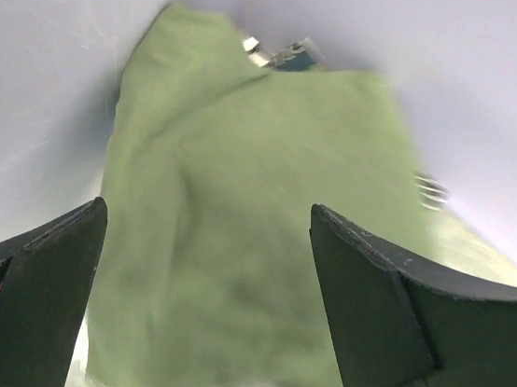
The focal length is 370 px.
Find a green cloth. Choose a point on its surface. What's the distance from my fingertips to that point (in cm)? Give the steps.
Where the fingertips would meet: at (207, 210), depth ≈ 14.9 cm
Green cloth: at (226, 148), depth ≈ 24.1 cm
Ahead = object depth - fingertip depth = 24.1 - 14.9 = 9.2 cm
Right of the fingertips ≈ 0.9 cm
Down from the fingertips ≈ -3.0 cm
Straight-line distance = √(ahead² + right² + down²) = √(9.2² + 0.9² + (-3.0)²) = 9.7 cm
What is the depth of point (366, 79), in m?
0.287
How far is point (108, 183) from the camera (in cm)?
22.7
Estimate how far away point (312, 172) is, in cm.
24.7
